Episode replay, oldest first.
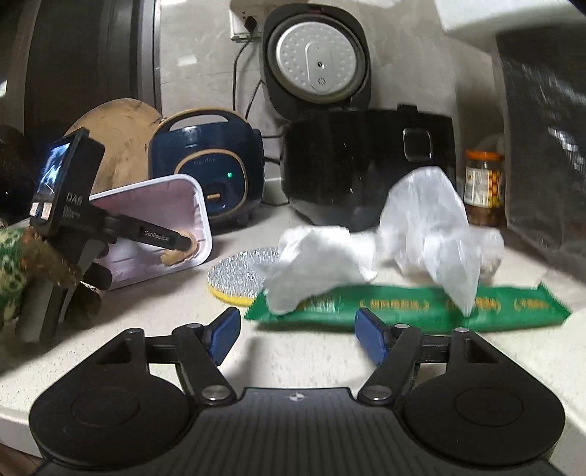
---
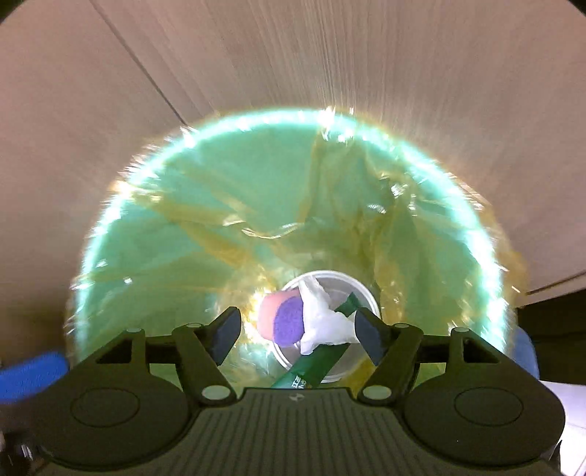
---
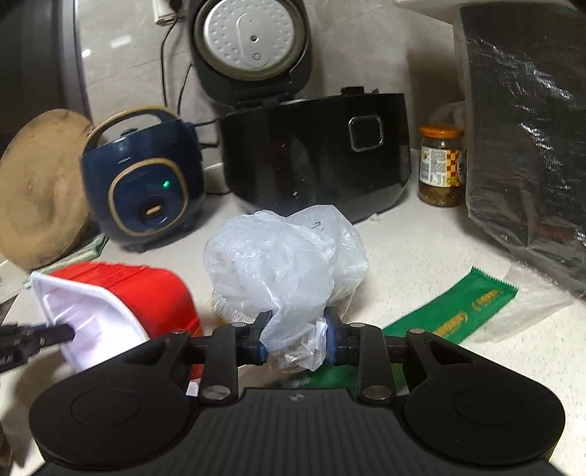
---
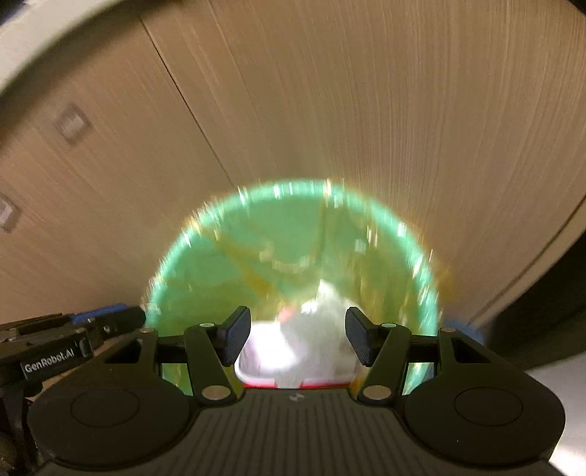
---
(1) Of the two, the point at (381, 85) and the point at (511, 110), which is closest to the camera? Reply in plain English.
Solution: The closer one is the point at (511, 110).
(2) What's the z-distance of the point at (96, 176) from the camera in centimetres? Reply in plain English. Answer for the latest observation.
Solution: 24.4cm, roughly.
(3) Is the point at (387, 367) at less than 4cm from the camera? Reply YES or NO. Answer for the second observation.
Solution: NO
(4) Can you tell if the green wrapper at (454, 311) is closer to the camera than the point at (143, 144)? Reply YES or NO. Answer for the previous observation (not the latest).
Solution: YES
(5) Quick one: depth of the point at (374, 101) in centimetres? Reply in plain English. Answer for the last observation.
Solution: I'd estimate 22.2cm.
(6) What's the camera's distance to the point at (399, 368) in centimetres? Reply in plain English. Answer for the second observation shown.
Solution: Approximately 6.4cm.
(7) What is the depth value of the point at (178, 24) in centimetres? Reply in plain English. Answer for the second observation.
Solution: It's about 15.6cm away.
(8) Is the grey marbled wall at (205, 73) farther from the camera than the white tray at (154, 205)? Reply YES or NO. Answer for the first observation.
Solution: YES
